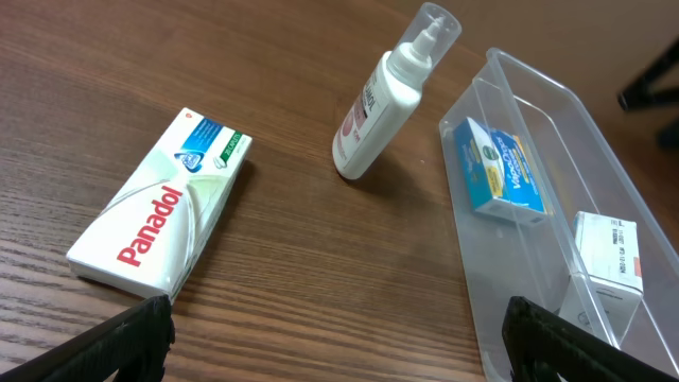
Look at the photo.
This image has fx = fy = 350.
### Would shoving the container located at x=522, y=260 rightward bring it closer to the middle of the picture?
No.

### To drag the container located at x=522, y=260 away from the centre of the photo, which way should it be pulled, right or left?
Right.

